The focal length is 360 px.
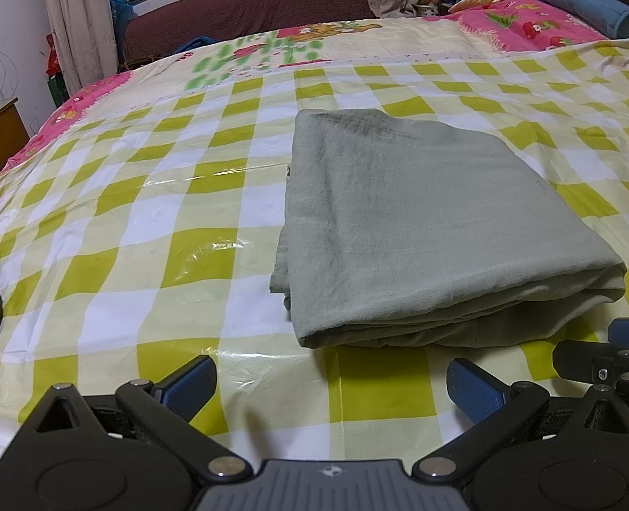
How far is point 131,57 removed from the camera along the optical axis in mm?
1857

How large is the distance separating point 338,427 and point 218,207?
0.21 metres

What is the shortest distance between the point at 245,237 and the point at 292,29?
108.6 centimetres

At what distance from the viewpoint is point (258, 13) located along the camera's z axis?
1.77 meters

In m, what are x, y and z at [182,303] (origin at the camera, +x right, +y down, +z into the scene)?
(-0.088, 0.031, 0.228)

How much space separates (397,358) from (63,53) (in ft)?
8.70

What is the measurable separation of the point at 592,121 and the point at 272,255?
46.9 cm

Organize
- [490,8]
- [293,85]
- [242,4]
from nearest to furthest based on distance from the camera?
[293,85] → [490,8] → [242,4]

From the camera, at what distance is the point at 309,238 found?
0.648ft

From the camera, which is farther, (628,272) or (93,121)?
(93,121)

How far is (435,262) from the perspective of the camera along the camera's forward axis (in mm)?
181

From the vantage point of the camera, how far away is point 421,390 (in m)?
0.17

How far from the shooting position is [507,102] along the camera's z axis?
43.5 centimetres

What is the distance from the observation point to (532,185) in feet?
0.73

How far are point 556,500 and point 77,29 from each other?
270.1cm

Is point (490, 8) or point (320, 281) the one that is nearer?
point (320, 281)

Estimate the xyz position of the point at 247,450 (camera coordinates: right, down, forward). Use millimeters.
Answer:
(-34, 95, 157)

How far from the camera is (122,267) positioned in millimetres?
265

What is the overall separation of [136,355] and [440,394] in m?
0.18

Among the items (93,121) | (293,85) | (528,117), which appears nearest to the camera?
(528,117)

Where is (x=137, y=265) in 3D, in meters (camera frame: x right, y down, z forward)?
(-0.143, 0.006, 0.265)

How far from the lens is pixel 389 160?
10.53 inches

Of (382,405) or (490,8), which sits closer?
(382,405)
